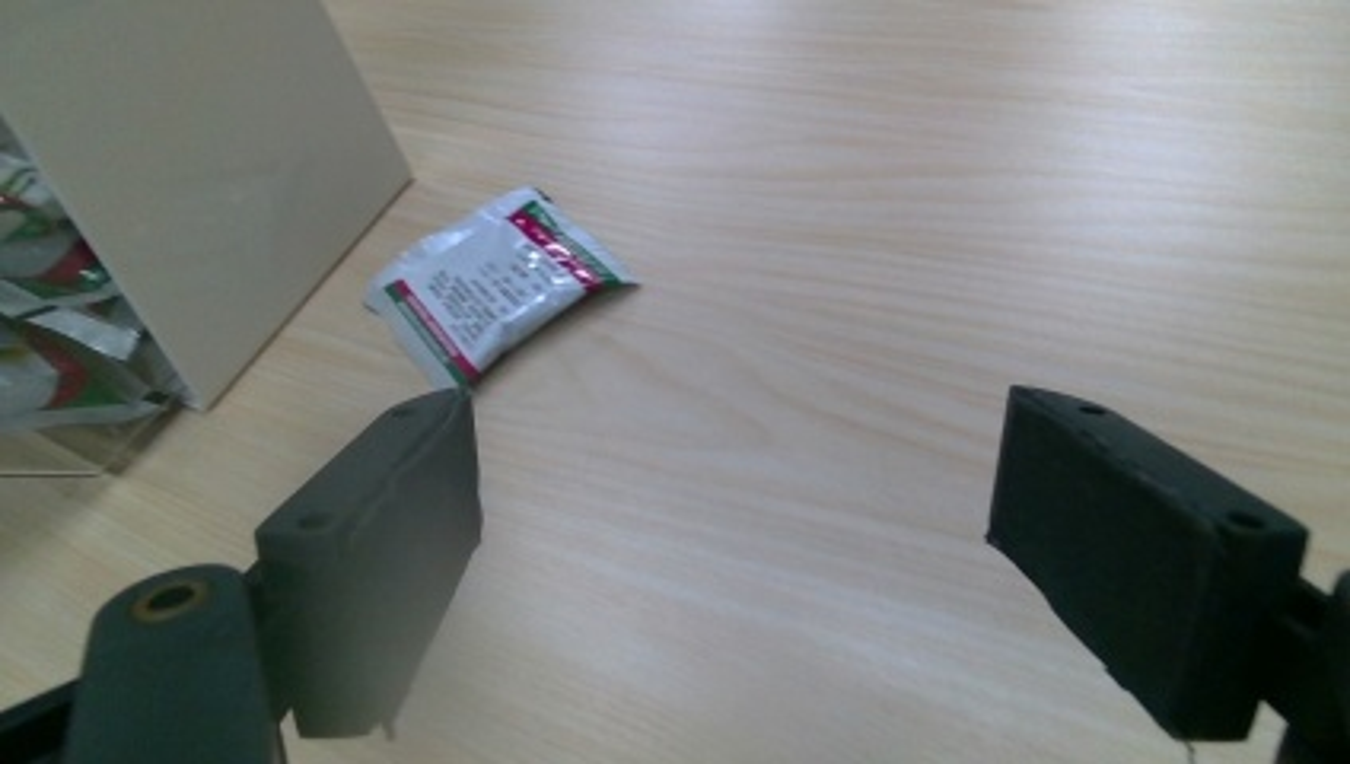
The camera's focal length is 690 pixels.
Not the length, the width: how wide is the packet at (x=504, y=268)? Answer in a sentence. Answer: The breadth of the packet at (x=504, y=268) is about 0.073 metres.
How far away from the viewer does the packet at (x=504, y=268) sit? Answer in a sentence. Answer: The depth at the packet at (x=504, y=268) is 0.236 metres.
